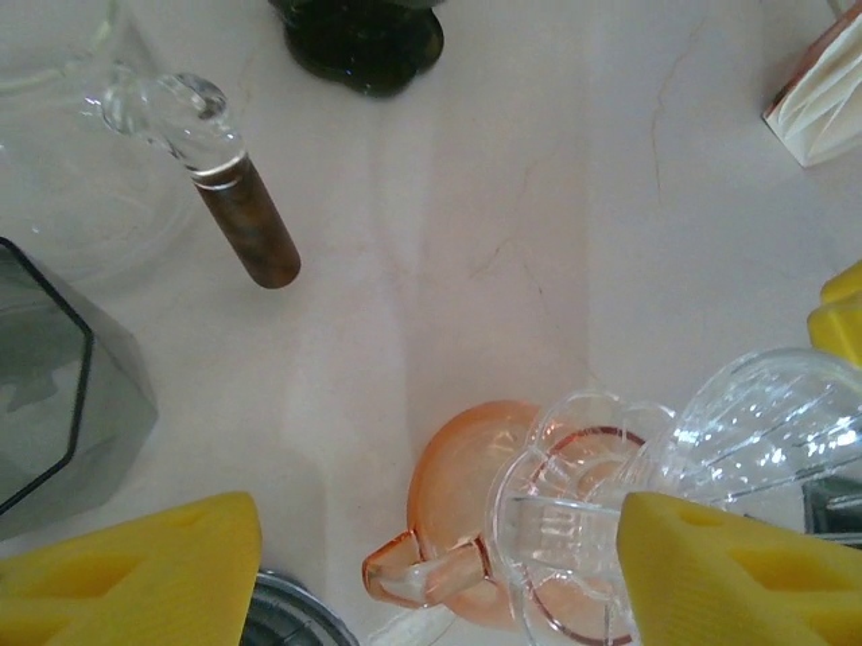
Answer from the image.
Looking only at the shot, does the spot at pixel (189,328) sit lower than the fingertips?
No.
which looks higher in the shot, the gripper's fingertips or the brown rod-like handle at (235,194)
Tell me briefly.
The brown rod-like handle at (235,194) is higher in the shot.
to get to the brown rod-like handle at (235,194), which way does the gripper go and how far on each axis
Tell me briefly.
You'd move 6.8cm left, 3.4cm up and 10.6cm forward.
